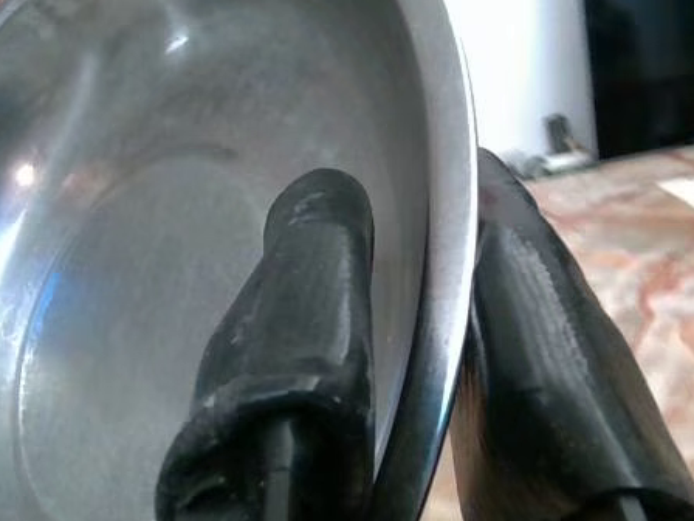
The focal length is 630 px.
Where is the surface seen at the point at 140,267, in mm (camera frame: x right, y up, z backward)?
(-49, -2, -155)

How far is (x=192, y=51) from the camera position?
0.519ft

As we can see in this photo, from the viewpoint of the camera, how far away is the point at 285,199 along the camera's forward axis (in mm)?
87

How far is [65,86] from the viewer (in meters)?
0.180

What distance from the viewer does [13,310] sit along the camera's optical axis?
18.3cm

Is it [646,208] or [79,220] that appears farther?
[646,208]

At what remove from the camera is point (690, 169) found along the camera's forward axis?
0.778 metres

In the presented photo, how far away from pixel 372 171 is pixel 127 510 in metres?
0.088

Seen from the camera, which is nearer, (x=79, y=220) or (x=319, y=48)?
(x=319, y=48)

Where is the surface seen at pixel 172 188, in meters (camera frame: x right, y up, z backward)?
(-0.042, 0.017, -0.157)

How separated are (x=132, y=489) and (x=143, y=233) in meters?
0.060

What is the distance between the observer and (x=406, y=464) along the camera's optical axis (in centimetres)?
6.6

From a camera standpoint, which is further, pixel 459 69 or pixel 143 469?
pixel 143 469

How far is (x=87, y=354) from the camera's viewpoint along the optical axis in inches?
6.22

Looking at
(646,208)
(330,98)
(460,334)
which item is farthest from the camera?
(646,208)

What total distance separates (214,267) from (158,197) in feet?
0.105

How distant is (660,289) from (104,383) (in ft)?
1.571

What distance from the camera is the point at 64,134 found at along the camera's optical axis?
0.598 ft

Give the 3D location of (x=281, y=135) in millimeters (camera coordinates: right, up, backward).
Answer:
(-14, 26, -136)

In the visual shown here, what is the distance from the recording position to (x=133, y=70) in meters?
0.170

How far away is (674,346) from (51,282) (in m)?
0.401

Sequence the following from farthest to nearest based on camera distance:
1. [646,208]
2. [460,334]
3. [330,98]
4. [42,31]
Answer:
1. [646,208]
2. [42,31]
3. [330,98]
4. [460,334]
